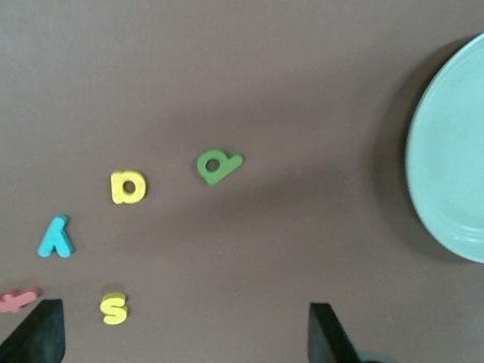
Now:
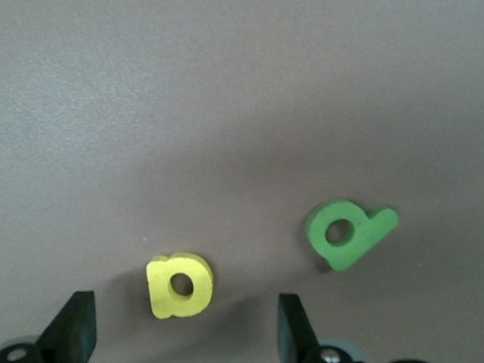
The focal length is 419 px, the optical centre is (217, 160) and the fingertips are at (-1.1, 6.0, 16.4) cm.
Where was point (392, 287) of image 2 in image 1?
[238, 195]
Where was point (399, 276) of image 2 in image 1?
[241, 189]
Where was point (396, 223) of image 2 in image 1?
[241, 162]
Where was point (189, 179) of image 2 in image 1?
[136, 131]
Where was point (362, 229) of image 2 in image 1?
[224, 165]
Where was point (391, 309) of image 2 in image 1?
[236, 206]
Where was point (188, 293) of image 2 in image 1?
[132, 191]
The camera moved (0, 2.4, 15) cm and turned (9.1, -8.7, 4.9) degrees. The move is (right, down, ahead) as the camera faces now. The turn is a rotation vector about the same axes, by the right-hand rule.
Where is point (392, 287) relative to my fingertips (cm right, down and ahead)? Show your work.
In image 1: (238, 195)
Lens distortion: small
Corrected for the turn = (238, 195) rotated by (-9.1, 8.7, -4.9) degrees = (310, 260)
Parallax in x = 310 − 392 = -82 px
Pixels from centre = 310 − 217 = 93 px
Depth = (focal length × move right − pixels from centre × move ahead) ÷ parallax = (419 × 0 − 93 × 15) ÷ (-82) = (0 − 1395) ÷ (-82) = -1395 ÷ (-82) = 17.0 cm
Right of the camera = (x − centre x) × depth ÷ focal length = (392 − 217) × 17.0 ÷ 419 = 7.1 cm
Down from the camera = (y − centre y) × depth ÷ focal length = (287 − 160) × 17.0 ÷ 419 = 5.2 cm
Offset = (right, down, depth) − fingertips = (7.1, 5.2, 17.0) − (-1.1, 6.0, 16.4) = (8.2, -0.8, 0.6) cm
Between the fingers? no
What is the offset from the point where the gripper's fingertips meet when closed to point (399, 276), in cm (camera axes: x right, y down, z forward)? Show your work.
In image 1: (241, 189)
Lens distortion: small
Corrected for the turn = (241, 189) rotated by (-9.1, 8.7, -4.9) degrees = (313, 254)
Parallax in x = 313 − 399 = -86 px
Pixels from centre = 313 − 217 = 96 px
Depth = (focal length × move right − pixels from centre × move ahead) ÷ parallax = (419 × 0 − 96 × 15) ÷ (-86) = (0 − 1440) ÷ (-86) = -1440 ÷ (-86) = 16.7 cm
Right of the camera = (x − centre x) × depth ÷ focal length = (399 − 217) × 16.7 ÷ 419 = 7.3 cm
Down from the camera = (y − centre y) × depth ÷ focal length = (276 − 160) × 16.7 ÷ 419 = 4.6 cm
Offset = (right, down, depth) − fingertips = (7.3, 4.6, 16.7) − (-1.1, 6.0, 16.4) = (8.4, -1.4, 0.3) cm
Between the fingers? no
